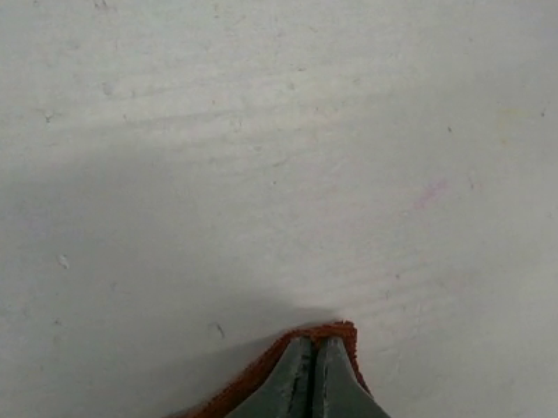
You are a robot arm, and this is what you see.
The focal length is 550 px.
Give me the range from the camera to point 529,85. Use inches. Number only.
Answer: 6.6
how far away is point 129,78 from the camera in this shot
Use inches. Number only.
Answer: 5.5
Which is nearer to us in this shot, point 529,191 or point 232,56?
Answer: point 232,56
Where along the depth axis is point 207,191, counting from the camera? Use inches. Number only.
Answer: 5.7
